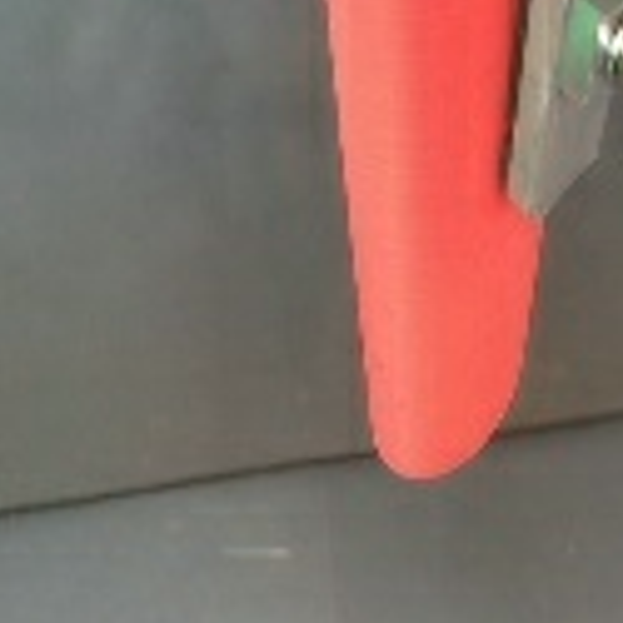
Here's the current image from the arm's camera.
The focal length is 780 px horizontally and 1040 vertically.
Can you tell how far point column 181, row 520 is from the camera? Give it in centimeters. 36.2 cm
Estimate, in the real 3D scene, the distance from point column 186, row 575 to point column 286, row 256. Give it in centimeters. 11.2 cm
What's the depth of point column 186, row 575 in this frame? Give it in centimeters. 35.2 cm
